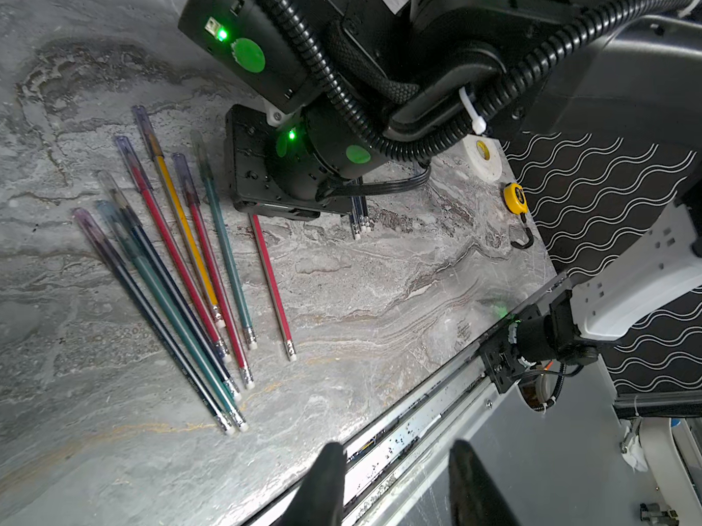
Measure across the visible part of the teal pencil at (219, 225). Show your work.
True span ~ 20.1 cm
Endpoints: (194, 131), (253, 349)
Apparent span = sqrt((253 - 194)**2 + (349 - 131)**2) = 226 px
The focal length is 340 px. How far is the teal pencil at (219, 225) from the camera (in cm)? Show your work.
Distance = focal length * true span / apparent span = 340 * 20.1 / 226 = 30.2 cm
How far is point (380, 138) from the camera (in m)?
0.185
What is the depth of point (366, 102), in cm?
17.8
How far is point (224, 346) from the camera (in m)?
0.282
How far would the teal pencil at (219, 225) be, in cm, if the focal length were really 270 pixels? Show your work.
Distance = focal length * true span / apparent span = 270 * 20.1 / 226 = 24.0 cm
